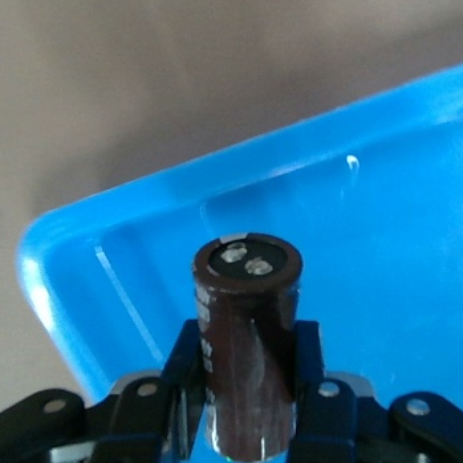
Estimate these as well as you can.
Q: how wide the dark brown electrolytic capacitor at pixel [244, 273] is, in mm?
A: 24 mm
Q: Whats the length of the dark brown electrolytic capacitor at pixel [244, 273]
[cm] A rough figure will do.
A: 6 cm
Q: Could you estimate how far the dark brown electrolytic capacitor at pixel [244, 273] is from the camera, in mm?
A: 128 mm
